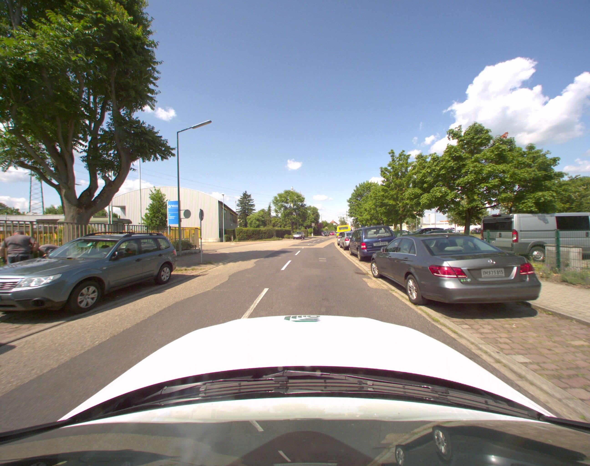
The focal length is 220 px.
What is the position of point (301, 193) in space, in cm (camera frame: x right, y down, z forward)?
(63, -946, 5580)

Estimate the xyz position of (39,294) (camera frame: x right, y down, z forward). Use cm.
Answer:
(-483, 115, 411)

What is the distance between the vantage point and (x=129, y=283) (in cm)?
594

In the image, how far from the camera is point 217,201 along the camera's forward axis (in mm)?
38303

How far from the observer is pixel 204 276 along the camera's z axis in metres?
8.09

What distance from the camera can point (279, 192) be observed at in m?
56.2

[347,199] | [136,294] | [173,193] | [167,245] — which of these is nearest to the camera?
[136,294]

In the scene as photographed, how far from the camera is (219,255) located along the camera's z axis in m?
14.6

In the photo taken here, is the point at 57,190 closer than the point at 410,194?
Yes

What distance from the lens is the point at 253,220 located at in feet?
249

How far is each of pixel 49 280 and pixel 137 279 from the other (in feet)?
6.73

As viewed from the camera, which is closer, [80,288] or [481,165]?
[80,288]

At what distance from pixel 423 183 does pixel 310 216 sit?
61.4 m

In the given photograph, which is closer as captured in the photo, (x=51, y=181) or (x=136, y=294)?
(x=136, y=294)

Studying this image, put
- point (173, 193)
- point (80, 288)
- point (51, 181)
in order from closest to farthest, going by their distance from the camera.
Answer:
1. point (80, 288)
2. point (51, 181)
3. point (173, 193)

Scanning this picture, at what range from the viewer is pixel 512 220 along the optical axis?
399 inches

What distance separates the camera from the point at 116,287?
220 inches

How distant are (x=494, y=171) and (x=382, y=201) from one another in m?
12.3

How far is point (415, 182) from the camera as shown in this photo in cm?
1361

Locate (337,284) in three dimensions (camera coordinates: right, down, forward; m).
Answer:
(1.11, 1.50, 6.38)

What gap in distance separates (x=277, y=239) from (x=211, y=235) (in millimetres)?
11678

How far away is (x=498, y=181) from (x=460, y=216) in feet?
16.8

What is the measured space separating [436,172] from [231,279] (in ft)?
37.9
